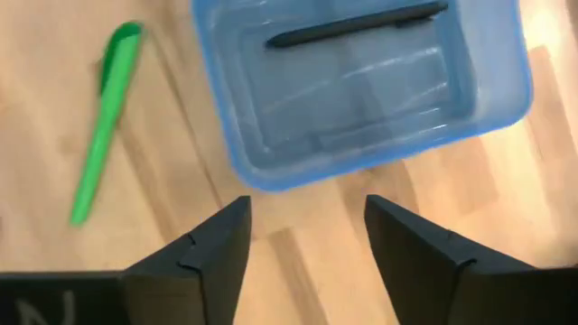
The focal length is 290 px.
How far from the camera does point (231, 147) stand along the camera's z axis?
0.670ft

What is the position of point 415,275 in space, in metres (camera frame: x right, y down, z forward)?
(0.033, 0.030, 0.076)

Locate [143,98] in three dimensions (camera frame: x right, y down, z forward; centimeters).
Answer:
(-9.6, -4.2, 19.6)

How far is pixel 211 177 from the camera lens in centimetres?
20.6

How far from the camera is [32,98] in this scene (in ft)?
0.604

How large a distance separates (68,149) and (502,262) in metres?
0.228

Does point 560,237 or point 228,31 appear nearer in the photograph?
point 228,31

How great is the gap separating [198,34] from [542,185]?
0.310 m

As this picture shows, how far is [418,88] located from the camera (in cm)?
23.0

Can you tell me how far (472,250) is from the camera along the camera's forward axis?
0.066m

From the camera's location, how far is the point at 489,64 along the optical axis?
0.751ft

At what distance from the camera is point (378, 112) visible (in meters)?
0.224

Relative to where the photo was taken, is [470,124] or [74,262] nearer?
[74,262]

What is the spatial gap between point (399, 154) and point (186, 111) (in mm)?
162

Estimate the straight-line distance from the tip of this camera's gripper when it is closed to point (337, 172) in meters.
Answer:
0.114

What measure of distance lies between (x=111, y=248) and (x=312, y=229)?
0.139 metres

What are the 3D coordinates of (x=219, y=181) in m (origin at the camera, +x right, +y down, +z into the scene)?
(-0.047, 0.014, 0.207)

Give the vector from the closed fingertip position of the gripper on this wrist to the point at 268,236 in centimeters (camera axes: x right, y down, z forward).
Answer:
(-2.4, 3.6, 10.6)

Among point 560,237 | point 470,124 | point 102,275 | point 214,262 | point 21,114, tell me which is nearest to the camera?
point 102,275

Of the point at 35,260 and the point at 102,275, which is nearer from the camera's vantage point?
the point at 102,275

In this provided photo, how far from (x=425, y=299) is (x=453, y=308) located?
0.034 ft

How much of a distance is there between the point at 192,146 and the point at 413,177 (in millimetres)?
170

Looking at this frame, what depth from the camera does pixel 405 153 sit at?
23.0 cm

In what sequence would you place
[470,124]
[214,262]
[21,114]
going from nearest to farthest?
[214,262]
[21,114]
[470,124]

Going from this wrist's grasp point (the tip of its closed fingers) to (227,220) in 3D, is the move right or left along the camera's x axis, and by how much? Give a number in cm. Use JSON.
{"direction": "left", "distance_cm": 2.7}

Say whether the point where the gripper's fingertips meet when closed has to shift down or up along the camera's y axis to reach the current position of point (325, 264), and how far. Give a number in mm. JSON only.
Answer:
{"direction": "down", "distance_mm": 59}

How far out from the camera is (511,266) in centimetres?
6.0
